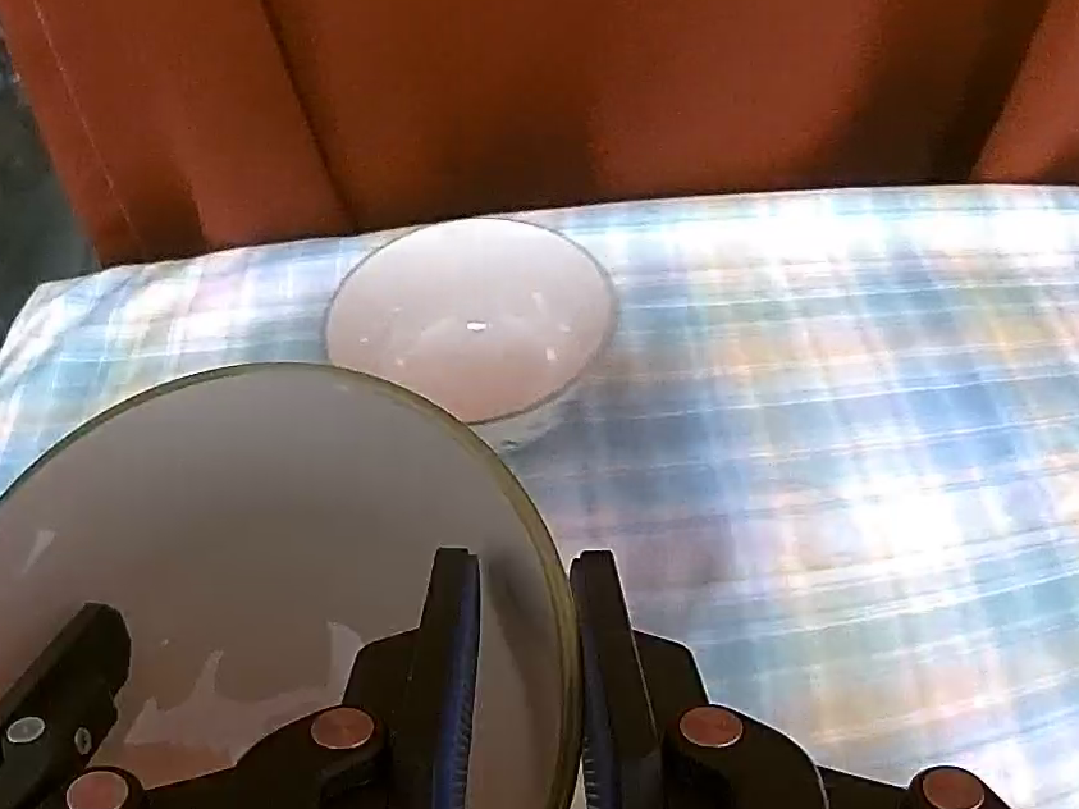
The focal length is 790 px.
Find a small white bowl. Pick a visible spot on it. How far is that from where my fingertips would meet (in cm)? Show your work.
Where the fingertips would meet: at (525, 594), depth ~ 12.9 cm
Small white bowl: at (484, 316), depth ~ 38.7 cm
Forward = object depth - fingertip depth = 38.7 - 12.9 = 25.8 cm
Right of the fingertips ~ -1.8 cm
Down from the fingertips ~ -6.6 cm
Straight-line distance = sqrt(forward**2 + right**2 + down**2) = sqrt(25.8**2 + (-1.8)**2 + (-6.6)**2) = 26.7 cm
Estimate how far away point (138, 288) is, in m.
0.468
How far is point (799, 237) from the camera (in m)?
0.452
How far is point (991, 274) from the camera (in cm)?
42.8
